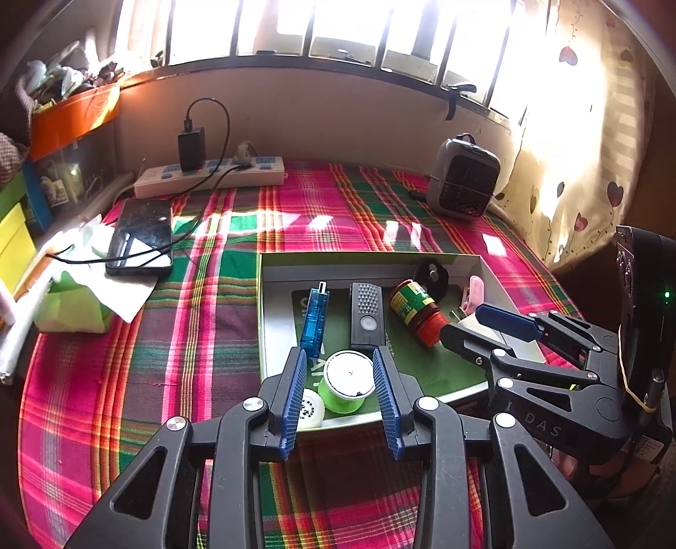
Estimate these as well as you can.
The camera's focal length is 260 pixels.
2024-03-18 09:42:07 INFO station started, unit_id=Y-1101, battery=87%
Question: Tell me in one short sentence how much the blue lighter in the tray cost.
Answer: I can't tell the lighter's price from the photo.

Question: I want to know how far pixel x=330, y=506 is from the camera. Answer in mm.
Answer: I'd estimate 119 mm.

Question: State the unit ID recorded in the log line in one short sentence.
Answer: The unit ID is Y-1101.

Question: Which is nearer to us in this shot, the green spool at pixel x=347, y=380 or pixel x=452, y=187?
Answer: The green spool at pixel x=347, y=380, I think.

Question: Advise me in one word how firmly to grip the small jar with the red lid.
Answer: Gently

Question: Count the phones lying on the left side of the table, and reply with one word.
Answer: One

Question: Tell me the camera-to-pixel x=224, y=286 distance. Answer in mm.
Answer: Looks like 223 mm.

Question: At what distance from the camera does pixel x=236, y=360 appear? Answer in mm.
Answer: Roughly 180 mm from the viewpoint.

